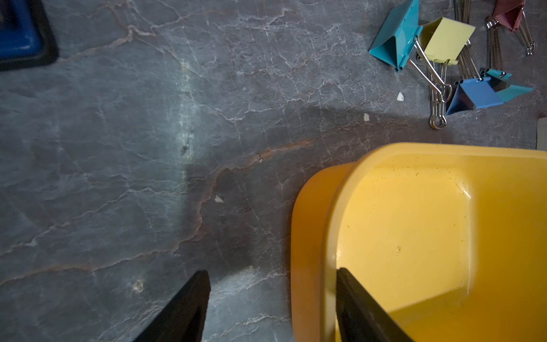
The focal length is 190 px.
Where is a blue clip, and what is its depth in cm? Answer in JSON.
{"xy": [392, 46], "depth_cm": 17.5}
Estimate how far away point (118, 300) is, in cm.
11.1
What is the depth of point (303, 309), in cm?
11.2
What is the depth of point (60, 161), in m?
0.104
